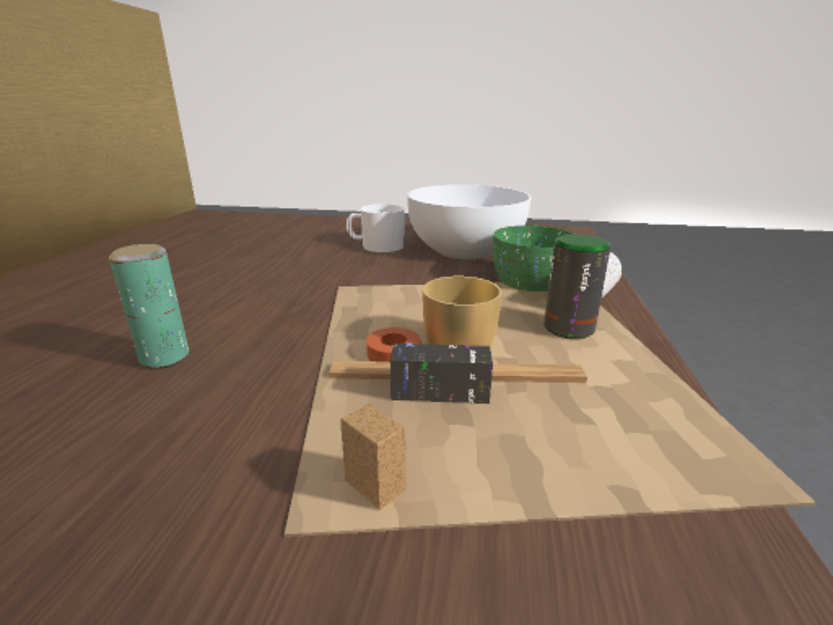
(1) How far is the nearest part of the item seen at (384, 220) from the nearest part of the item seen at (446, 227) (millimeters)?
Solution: 12
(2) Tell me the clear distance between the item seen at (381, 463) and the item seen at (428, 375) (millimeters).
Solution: 91
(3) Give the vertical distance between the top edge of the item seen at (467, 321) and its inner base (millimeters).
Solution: 70
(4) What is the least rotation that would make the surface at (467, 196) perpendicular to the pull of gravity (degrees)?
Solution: 85
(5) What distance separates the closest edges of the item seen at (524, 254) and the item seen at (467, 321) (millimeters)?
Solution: 159
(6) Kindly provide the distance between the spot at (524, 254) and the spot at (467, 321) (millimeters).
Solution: 244
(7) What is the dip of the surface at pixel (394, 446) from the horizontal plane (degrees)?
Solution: 89
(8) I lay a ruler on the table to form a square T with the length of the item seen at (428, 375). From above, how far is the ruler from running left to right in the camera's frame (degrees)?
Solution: 87
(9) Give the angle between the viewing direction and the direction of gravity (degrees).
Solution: 65
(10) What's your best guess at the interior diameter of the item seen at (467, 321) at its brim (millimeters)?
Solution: 87
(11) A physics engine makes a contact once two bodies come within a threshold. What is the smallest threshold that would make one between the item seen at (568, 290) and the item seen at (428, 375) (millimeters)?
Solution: 153
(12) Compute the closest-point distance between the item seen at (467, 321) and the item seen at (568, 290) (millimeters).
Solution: 78
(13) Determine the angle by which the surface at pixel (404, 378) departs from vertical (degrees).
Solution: 0
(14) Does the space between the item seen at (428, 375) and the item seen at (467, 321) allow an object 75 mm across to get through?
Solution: nope
